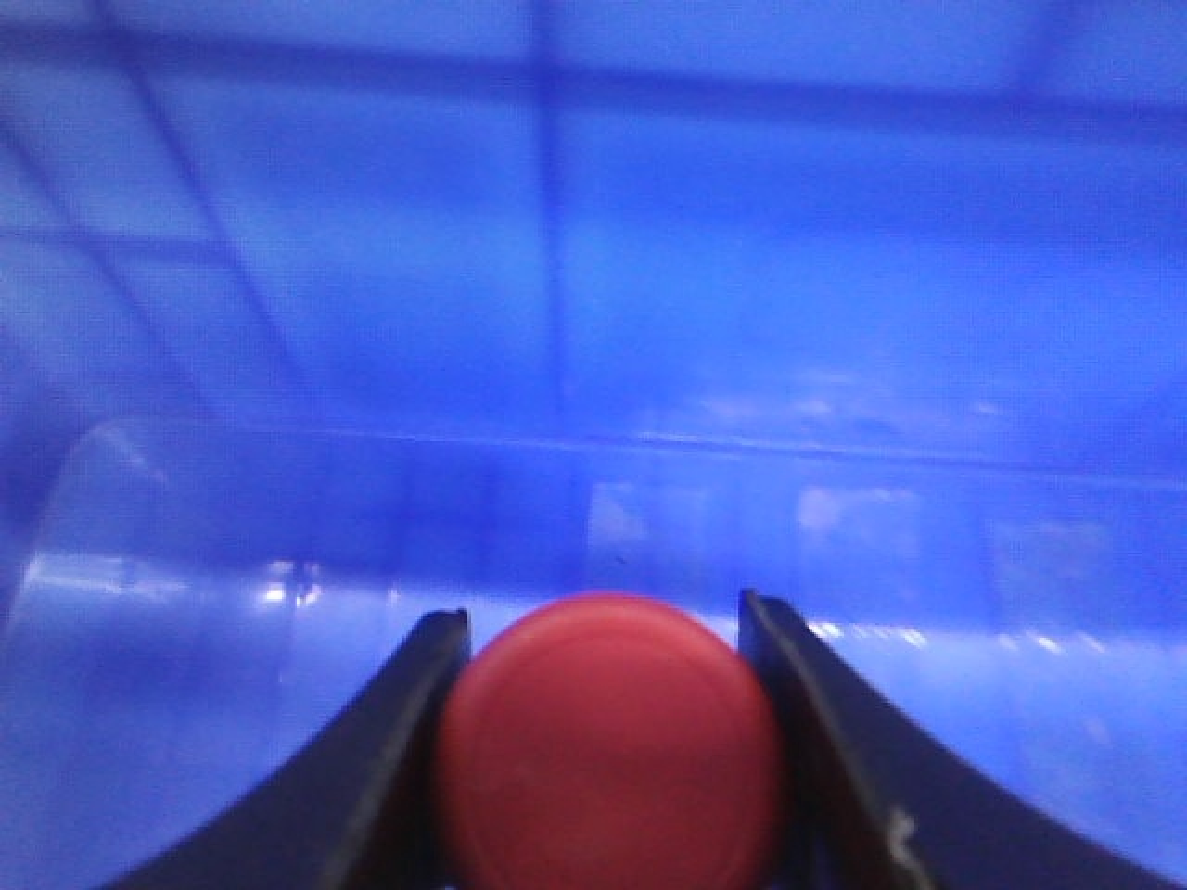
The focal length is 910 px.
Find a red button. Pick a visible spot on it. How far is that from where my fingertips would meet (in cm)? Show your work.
Where the fingertips would meet: at (606, 672), depth ≈ 11.7 cm
Red button: at (612, 761), depth ≈ 8.5 cm
Forward = object depth − fingertip depth = 8.5 − 11.7 = -3.2 cm
Right of the fingertips ≈ 0.0 cm
Down from the fingertips ≈ -0.1 cm
Distance = √(forward² + right² + down²) = √((-3.2)² + 0.0² + (-0.1)²) = 3.2 cm
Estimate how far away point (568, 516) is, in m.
0.235
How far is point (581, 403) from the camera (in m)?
0.205
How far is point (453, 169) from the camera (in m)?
0.147
